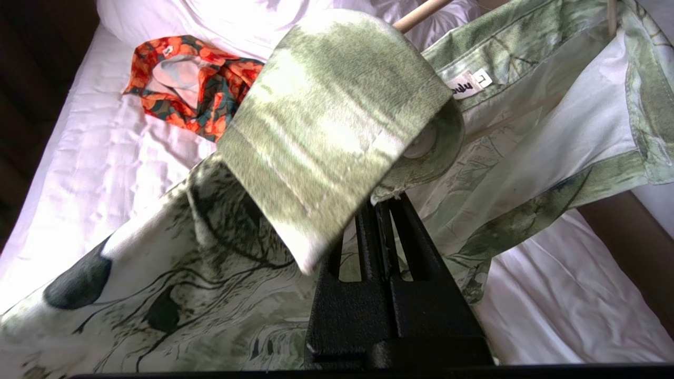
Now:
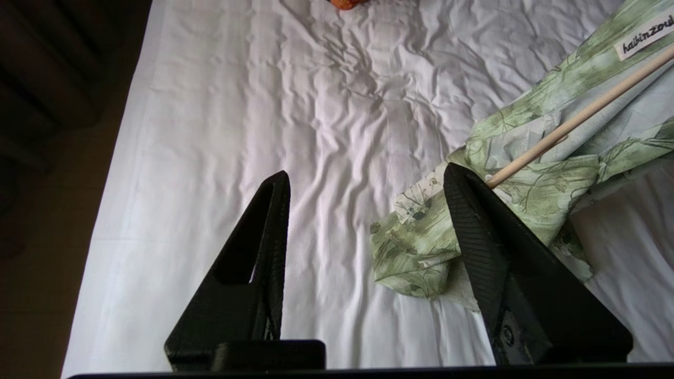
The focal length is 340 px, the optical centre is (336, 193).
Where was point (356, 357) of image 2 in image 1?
out of view
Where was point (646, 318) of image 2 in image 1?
out of view
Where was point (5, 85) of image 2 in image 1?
out of view
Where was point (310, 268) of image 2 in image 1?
out of view
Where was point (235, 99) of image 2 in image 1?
hidden
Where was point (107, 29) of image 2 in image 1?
[17, 185]
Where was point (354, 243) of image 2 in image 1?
out of view
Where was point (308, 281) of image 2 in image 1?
out of view
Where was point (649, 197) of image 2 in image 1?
[535, 277]
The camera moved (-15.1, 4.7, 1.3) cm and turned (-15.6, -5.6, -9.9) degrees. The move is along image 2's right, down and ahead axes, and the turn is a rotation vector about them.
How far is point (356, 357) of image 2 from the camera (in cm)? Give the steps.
Same point in image 1: out of view, so can't triangulate
Depth by eye ≈ 48.6 cm
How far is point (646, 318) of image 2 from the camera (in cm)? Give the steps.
Same point in image 1: out of view, so can't triangulate
Depth by eye ≈ 52.8 cm
